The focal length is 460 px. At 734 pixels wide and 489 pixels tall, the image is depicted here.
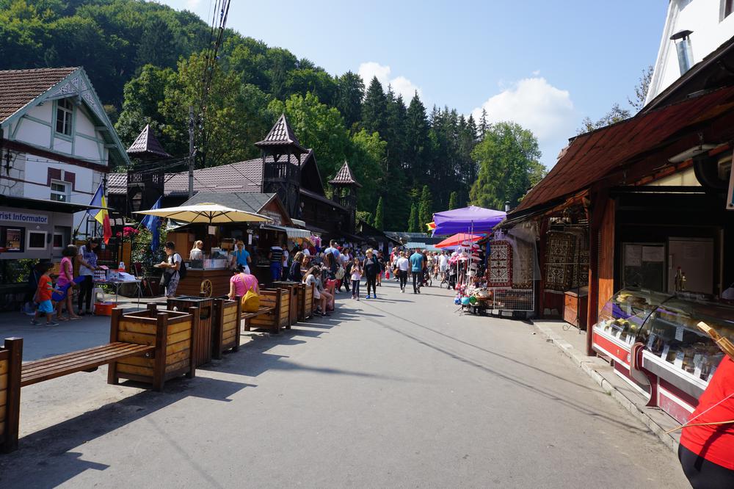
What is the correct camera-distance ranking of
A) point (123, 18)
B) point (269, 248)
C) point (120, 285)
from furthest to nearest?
1. point (123, 18)
2. point (269, 248)
3. point (120, 285)

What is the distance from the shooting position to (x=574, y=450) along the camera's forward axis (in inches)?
169

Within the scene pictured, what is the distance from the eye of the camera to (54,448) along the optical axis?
3898mm

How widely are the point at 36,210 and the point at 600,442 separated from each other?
13.1 meters

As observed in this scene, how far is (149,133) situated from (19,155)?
13.9 m

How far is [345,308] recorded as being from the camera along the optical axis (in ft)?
47.4

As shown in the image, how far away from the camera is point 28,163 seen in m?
17.0

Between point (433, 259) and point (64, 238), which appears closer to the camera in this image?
point (64, 238)

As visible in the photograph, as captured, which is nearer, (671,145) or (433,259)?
(671,145)

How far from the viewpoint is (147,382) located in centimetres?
552

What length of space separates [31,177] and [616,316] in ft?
63.8

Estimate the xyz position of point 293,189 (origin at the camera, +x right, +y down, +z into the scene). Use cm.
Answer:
(-484, -359, 3025)

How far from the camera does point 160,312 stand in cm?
591

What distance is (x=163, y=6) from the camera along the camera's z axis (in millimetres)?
79000

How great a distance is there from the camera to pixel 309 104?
54844 millimetres

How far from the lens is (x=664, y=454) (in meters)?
4.34

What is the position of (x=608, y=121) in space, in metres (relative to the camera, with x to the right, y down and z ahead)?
(15.66, -7.98, 29.95)

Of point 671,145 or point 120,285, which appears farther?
point 120,285

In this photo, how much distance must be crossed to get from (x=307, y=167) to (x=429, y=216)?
134 feet

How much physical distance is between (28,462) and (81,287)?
8716 mm

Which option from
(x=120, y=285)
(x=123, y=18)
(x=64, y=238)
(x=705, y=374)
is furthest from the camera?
(x=123, y=18)

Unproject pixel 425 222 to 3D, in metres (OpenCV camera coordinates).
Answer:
(9.23, -3.43, 73.00)

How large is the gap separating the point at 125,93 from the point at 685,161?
160 feet
